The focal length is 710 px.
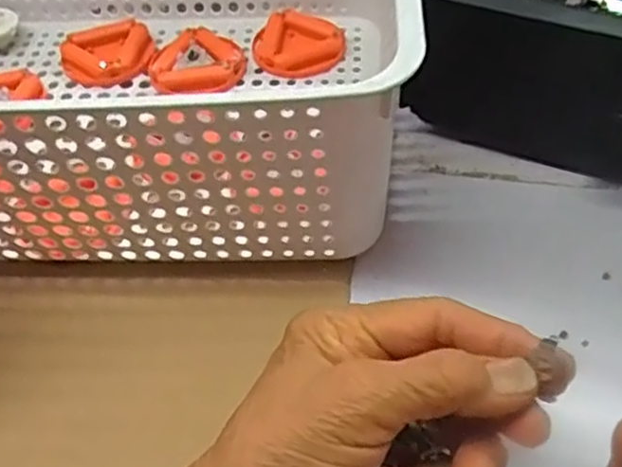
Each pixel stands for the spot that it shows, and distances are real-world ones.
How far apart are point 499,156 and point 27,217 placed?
0.879 ft

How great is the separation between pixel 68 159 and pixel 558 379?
217 mm

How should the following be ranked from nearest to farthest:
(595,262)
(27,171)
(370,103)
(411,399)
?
(411,399) → (370,103) → (27,171) → (595,262)

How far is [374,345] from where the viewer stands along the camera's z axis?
0.255 meters

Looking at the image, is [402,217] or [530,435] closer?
[530,435]

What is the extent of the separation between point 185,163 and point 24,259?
5.18 inches

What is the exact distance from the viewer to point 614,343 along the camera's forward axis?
13.46 inches

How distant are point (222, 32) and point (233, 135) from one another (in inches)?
9.84

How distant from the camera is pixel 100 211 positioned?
344mm

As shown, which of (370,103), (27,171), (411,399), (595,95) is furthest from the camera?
(595,95)

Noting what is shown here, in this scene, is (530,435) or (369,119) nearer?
(530,435)

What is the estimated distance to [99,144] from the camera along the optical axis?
0.996 feet

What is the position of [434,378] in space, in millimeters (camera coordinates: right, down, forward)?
(39, 46, 225)

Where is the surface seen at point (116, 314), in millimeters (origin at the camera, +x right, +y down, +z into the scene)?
(-100, 42, 368)

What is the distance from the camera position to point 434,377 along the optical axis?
22.5 cm

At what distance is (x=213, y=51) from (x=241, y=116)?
211 millimetres

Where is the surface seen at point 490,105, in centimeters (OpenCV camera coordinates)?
(11.0, -7.8, 43.2)

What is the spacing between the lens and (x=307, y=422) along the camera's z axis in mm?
217

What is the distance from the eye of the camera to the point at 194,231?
0.355m

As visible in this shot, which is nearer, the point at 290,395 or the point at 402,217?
the point at 290,395

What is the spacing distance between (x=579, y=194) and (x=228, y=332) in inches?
8.27

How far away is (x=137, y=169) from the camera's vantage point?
0.317 metres

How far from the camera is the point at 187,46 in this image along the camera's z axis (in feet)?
1.613
